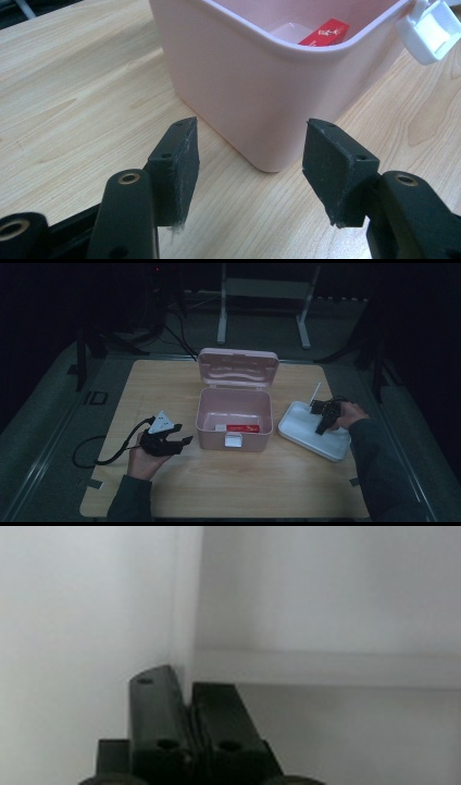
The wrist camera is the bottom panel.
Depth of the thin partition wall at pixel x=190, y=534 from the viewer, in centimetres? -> ~11.7 cm.
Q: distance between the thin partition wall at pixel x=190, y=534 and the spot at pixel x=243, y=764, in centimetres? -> ~5.9 cm.
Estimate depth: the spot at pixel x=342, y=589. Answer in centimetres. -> ~12.9 cm.
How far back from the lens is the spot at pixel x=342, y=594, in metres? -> ~0.130 m.
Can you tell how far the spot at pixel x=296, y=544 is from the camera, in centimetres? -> ~12.3 cm.
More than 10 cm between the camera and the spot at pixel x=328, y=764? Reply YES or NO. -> YES.
